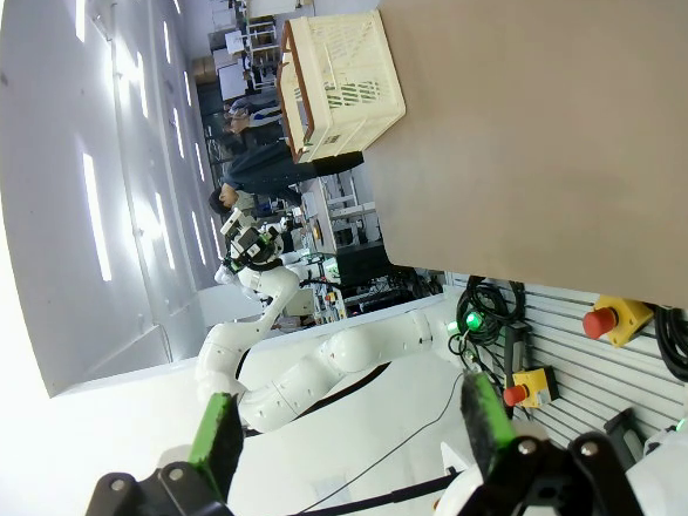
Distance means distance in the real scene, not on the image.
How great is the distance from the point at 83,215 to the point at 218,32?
428.9 cm

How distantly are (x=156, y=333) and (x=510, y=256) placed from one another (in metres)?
4.23

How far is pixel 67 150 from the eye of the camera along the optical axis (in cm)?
275.0

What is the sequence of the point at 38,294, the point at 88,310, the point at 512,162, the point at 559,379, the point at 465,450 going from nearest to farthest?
the point at 512,162 → the point at 559,379 → the point at 465,450 → the point at 38,294 → the point at 88,310

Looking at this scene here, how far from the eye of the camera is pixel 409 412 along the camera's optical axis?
189.1 centimetres

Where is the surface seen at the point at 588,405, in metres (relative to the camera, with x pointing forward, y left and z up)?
(0.648, -0.450, -0.267)

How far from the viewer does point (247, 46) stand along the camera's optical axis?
18.751 feet

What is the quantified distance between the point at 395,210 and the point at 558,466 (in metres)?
1.00

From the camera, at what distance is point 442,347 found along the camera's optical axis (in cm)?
103.0

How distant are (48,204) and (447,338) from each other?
8.948ft

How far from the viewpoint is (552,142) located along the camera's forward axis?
445 mm

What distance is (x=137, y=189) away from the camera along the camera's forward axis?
4318 millimetres

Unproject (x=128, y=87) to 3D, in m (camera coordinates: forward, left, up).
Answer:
(4.274, 2.563, 2.045)

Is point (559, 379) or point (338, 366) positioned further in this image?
point (338, 366)

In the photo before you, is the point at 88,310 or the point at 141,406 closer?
the point at 141,406

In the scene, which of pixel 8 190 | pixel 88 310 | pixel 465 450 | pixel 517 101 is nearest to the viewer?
pixel 517 101

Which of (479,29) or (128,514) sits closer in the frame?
(128,514)

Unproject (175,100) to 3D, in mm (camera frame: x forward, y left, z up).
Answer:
(5590, 2492, 2341)

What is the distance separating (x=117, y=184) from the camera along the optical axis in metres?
3.83

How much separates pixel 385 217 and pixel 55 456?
7.763 feet

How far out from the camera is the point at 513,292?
85.2 cm

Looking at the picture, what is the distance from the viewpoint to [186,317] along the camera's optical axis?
531.8cm

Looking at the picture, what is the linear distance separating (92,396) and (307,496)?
1267 mm
